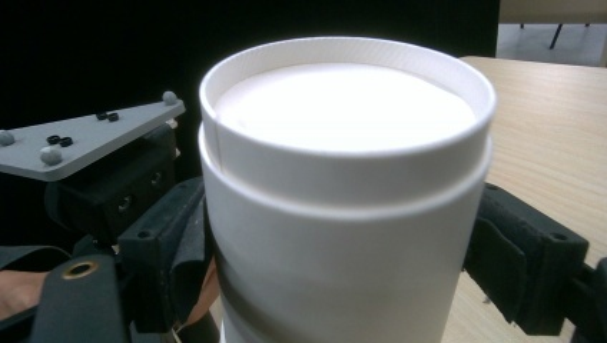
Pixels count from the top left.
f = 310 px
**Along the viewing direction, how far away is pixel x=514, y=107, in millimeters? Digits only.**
389

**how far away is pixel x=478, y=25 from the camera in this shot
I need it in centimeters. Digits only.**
128.8

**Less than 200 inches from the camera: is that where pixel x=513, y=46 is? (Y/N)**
Y

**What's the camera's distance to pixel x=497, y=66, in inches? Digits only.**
20.0

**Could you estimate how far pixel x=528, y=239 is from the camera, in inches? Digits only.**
2.7

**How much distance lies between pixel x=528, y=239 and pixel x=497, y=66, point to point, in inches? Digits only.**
21.6

